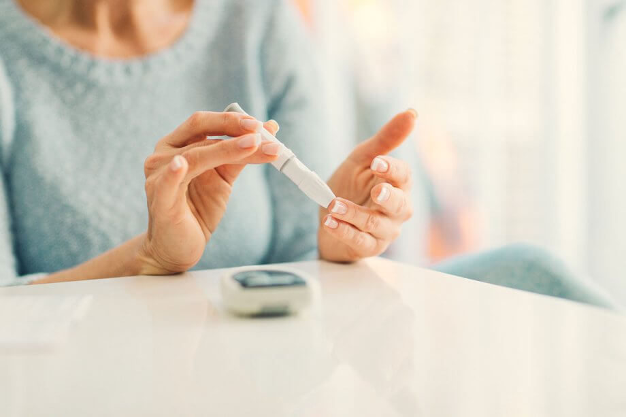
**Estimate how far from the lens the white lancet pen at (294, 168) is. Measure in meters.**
The depth is 0.713 meters.

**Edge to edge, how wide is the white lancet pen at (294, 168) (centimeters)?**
About 1.8 centimeters across.

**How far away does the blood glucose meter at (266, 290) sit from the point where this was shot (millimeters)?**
About 589 millimeters.

